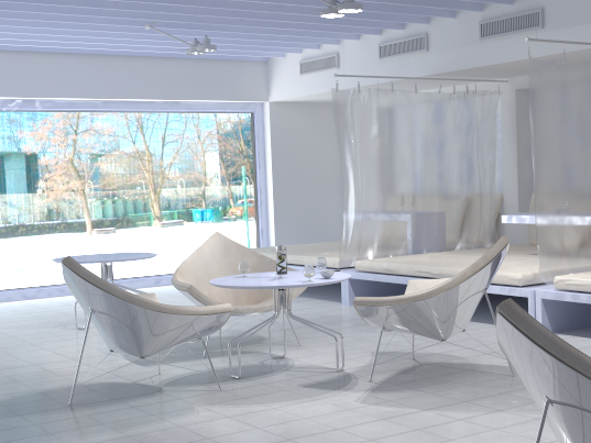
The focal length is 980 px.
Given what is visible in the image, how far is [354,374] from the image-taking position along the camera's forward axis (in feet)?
17.9

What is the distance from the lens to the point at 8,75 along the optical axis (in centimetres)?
961

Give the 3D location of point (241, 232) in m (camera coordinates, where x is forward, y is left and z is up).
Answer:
(13.07, 0.71, -0.15)

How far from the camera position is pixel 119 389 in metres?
5.32

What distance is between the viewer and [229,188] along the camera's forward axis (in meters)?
13.0

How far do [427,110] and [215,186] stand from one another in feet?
15.1

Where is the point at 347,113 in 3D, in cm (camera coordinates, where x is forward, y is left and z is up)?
(834, -44, 92)

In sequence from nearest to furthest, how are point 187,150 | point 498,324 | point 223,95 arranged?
point 498,324
point 223,95
point 187,150

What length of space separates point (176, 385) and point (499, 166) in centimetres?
540

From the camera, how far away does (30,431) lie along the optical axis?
449cm

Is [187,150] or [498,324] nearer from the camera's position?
[498,324]

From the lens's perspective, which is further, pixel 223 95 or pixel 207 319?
pixel 223 95

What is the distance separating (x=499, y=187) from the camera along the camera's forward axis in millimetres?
9826

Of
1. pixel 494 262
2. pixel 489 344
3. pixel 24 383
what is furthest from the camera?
pixel 489 344

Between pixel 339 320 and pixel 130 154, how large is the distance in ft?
18.0

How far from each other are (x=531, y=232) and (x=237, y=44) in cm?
341

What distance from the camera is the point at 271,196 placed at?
11274 millimetres

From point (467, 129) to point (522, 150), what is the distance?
0.67m

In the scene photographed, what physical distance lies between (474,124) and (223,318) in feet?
15.4

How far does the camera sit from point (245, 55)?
34.7 feet

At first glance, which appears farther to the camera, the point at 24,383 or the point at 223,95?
the point at 223,95

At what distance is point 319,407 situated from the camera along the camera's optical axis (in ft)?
15.4

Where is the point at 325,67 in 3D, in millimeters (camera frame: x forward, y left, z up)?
(10182, -313, 1601)
